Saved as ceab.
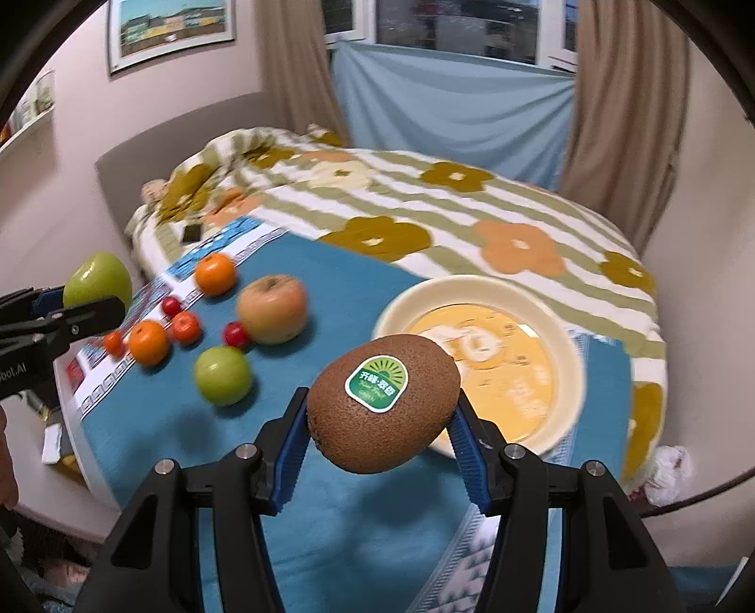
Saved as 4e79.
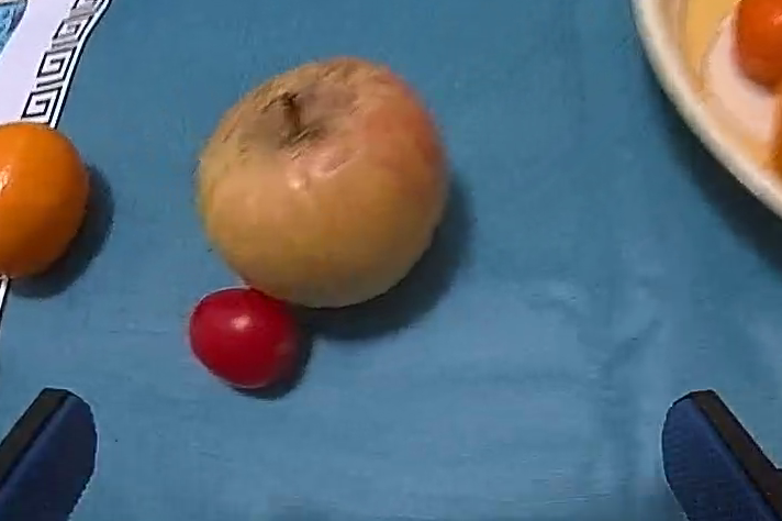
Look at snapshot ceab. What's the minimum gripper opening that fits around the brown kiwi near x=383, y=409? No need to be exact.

about 61 millimeters

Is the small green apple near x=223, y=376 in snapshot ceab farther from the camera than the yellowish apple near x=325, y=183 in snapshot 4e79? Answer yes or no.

yes

